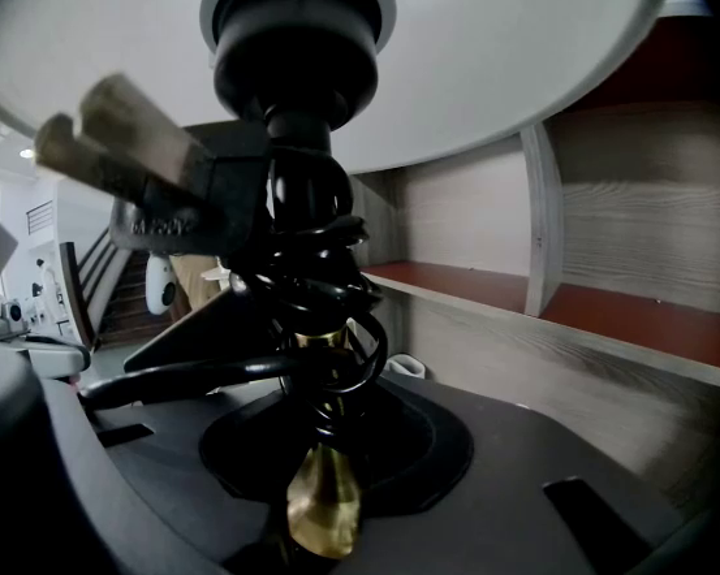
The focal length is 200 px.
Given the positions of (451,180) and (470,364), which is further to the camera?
(470,364)

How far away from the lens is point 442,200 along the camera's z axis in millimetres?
323

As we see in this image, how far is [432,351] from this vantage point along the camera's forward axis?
425mm

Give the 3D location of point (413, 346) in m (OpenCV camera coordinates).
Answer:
(0.134, 0.149, 0.480)

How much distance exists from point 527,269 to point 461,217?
0.134 metres

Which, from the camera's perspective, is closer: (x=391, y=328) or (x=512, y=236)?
(x=512, y=236)

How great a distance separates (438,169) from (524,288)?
0.246 m

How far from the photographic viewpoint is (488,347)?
1.000 ft

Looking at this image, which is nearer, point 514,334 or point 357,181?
point 514,334

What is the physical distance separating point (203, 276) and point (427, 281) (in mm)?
978

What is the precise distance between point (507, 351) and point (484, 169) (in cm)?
28.7

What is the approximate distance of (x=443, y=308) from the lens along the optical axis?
1.239ft

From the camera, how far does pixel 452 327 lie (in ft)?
1.200

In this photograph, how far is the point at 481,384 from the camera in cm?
32.7

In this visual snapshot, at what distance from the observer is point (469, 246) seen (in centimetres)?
30.3

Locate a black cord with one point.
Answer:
(322, 277)

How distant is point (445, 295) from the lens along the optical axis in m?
0.213

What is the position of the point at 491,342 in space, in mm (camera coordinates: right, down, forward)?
(223, 97, 299)
